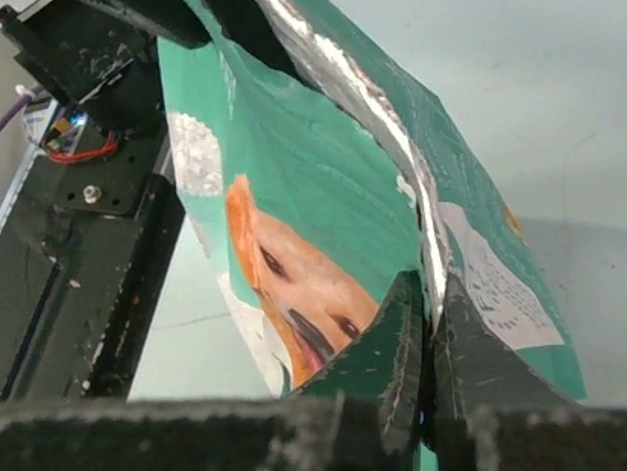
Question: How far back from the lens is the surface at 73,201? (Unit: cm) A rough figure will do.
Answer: 58 centimetres

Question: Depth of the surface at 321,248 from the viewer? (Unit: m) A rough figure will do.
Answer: 0.20 metres

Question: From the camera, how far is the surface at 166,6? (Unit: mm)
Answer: 217 millimetres

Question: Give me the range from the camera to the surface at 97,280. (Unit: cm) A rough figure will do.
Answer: 55 centimetres

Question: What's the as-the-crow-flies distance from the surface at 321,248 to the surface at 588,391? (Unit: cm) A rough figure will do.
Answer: 32 centimetres

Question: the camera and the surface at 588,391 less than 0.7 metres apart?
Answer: yes

